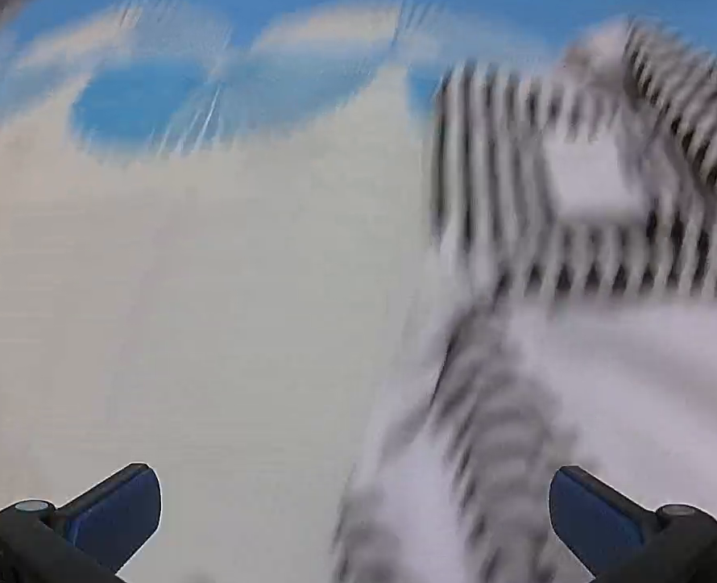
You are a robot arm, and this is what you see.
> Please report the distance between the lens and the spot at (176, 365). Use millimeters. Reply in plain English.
The spot at (176, 365) has a depth from the camera of 278 mm.
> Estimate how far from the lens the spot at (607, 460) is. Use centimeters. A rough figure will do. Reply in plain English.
In this image, the depth of the spot at (607, 460) is roughly 21 cm.
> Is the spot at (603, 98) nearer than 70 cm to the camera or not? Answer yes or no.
yes
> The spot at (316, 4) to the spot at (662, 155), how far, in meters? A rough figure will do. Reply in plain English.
The spot at (662, 155) lies at a distance from the spot at (316, 4) of about 0.42 m.
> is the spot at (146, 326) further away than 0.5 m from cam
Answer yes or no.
no
